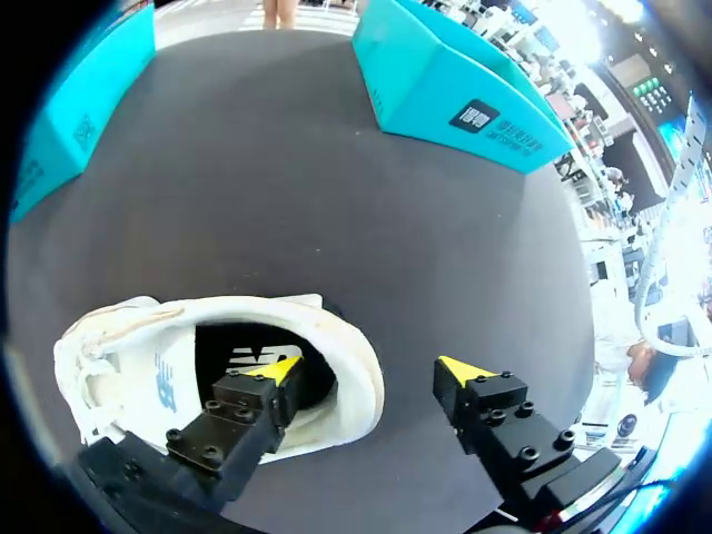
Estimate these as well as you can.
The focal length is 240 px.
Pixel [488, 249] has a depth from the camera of 28.5 centimeters.
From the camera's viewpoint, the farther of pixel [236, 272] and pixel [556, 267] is pixel [556, 267].
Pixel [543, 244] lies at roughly 36.4 centimeters from the camera.
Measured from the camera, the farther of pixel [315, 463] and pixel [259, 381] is pixel [315, 463].
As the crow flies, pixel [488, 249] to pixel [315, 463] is 31.8 centimeters.
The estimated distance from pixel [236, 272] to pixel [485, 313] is 27.1 centimeters.
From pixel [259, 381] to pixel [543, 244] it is 48.3 centimeters.
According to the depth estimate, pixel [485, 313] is 26.1 centimeters from the camera.
